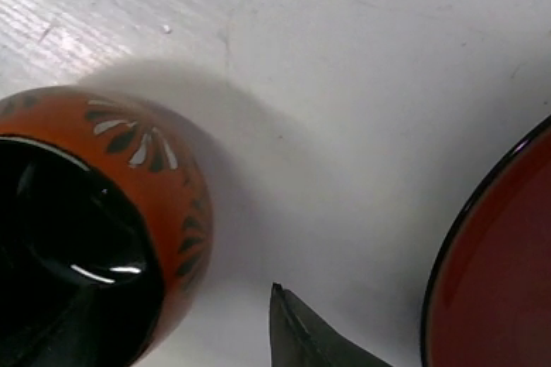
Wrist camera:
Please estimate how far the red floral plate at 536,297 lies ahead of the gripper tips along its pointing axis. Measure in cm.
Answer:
I'd say 0.9 centimetres.
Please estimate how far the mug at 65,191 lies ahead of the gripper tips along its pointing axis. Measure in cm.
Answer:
I'd say 4.3 centimetres.
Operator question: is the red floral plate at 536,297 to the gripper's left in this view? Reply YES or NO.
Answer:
NO
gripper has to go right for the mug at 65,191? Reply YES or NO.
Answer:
NO
